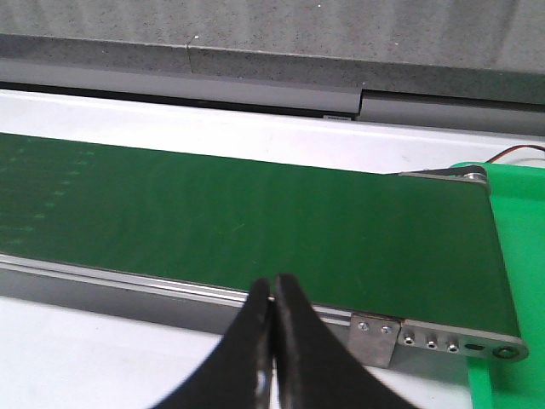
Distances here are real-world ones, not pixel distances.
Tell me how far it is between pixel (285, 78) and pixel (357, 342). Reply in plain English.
Pixel (285, 78) and pixel (357, 342) sit about 32.4 cm from each other.
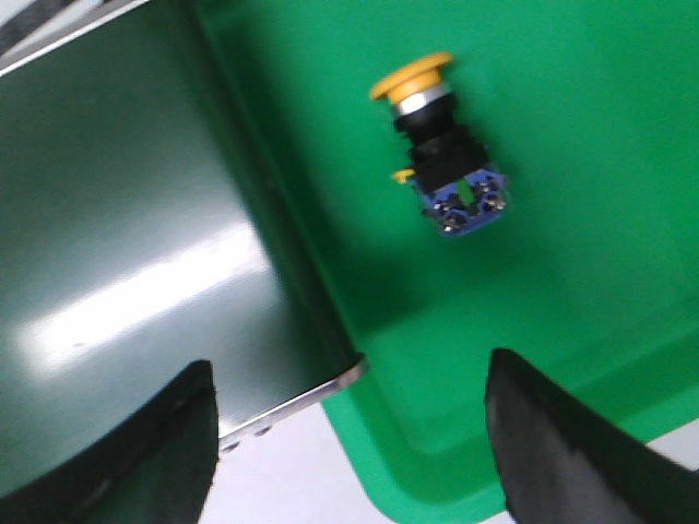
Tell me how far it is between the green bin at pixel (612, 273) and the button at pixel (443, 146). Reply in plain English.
The green bin at pixel (612, 273) and the button at pixel (443, 146) sit about 10.6 cm from each other.
